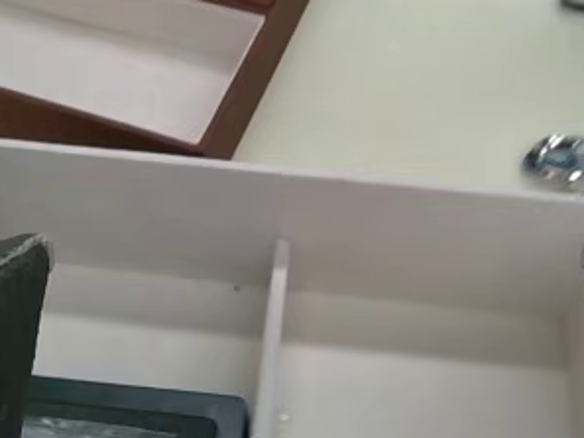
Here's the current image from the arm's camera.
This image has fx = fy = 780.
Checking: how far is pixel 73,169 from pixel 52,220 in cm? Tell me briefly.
Straight line: 2.0 cm.
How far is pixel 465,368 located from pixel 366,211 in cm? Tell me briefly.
About 5.0 cm apart.
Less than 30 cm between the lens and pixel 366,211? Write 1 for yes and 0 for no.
1
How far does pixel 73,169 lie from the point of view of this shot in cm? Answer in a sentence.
It's roughly 18.6 cm from the lens.
